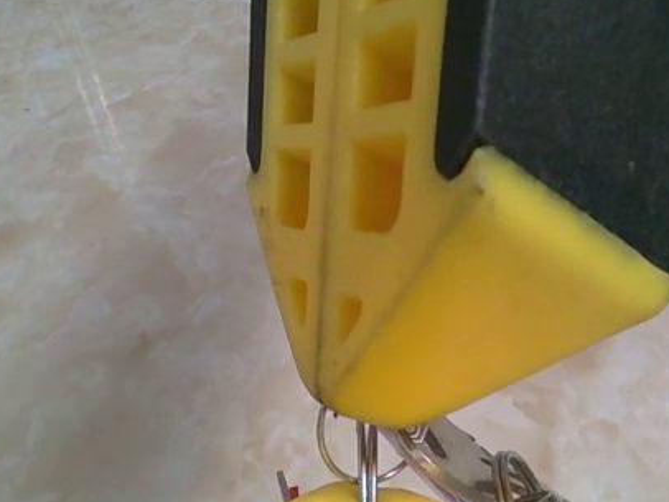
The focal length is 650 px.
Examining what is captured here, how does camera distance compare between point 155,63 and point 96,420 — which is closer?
point 96,420

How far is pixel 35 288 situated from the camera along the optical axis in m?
0.35

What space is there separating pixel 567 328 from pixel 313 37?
0.152ft

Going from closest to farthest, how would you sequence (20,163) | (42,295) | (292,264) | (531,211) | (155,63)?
(531,211)
(292,264)
(42,295)
(20,163)
(155,63)

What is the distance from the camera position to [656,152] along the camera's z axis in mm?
66

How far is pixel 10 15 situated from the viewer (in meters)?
0.60

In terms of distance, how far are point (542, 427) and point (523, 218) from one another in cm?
24.0

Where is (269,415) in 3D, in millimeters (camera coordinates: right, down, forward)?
(-29, 73, 286)

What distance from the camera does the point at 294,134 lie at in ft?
0.28

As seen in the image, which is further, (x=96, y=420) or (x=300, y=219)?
(x=96, y=420)

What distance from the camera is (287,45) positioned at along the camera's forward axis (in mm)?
87

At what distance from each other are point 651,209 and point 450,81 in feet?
0.09

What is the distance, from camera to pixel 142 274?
0.35 meters

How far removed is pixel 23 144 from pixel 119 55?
126mm

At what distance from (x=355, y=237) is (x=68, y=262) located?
1.081ft

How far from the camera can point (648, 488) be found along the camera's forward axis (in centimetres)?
25.0

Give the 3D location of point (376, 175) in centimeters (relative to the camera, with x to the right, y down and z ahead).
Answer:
(0.5, -0.8, 7.4)

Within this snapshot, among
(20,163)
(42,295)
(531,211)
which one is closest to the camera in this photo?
(531,211)

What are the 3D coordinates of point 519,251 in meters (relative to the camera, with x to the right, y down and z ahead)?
(0.017, 0.000, 0.060)

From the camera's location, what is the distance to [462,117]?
0.06 meters

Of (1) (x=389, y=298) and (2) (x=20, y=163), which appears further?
(2) (x=20, y=163)

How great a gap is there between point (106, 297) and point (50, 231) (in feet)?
0.23

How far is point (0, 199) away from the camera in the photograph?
1.344 feet
